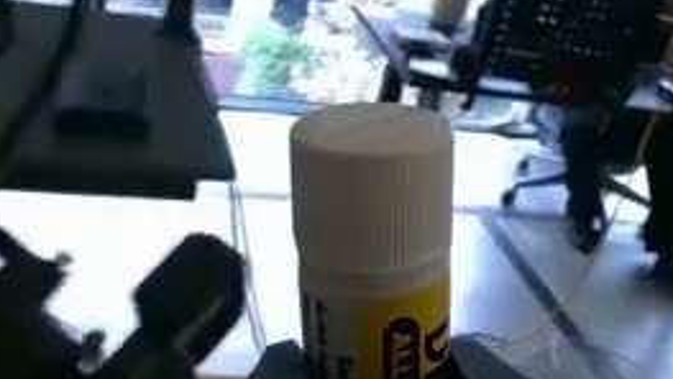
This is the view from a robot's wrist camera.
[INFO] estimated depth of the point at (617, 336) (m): 2.85
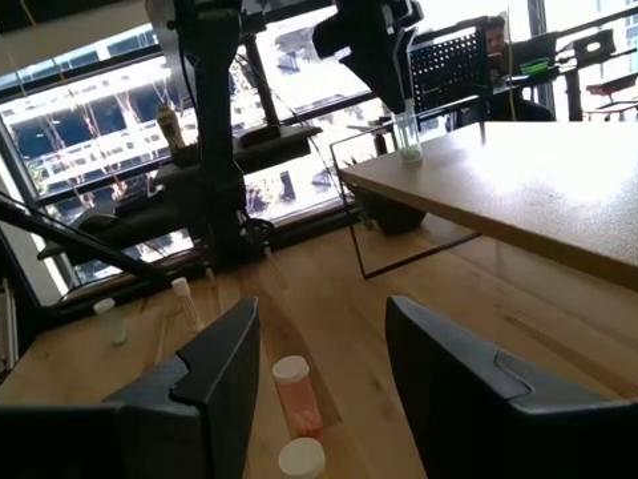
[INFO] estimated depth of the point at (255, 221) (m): 0.80
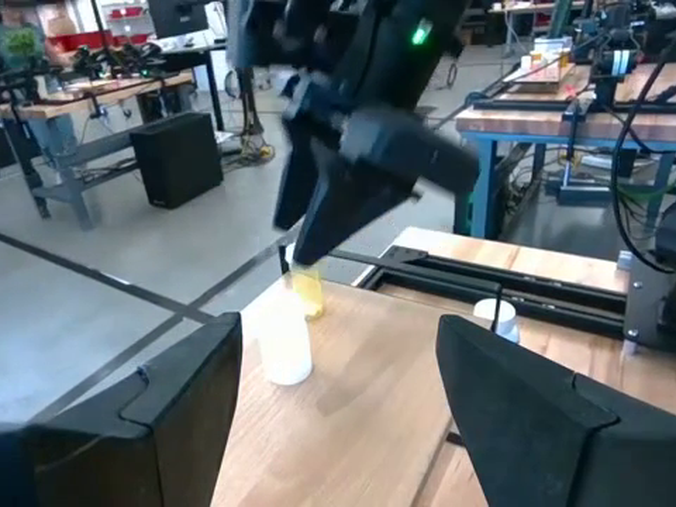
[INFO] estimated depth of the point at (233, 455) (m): 0.27
